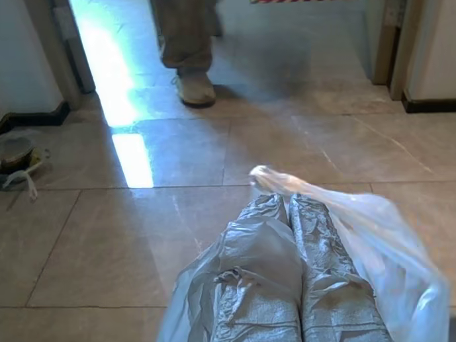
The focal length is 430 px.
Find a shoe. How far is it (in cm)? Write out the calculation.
Position in the image: (196, 90)
Endpoints: (191, 69), (199, 106)
Apparent size = sqrt((199 - 191)^2 + (106 - 69)^2) = 38 px
Actual size: about 13.6 cm
Distance = focal length * actual size / apparent size = 430 * 13.6 / 38 = 153.9 cm
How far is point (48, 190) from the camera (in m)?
1.248
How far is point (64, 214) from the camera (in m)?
1.165
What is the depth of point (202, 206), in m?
1.156
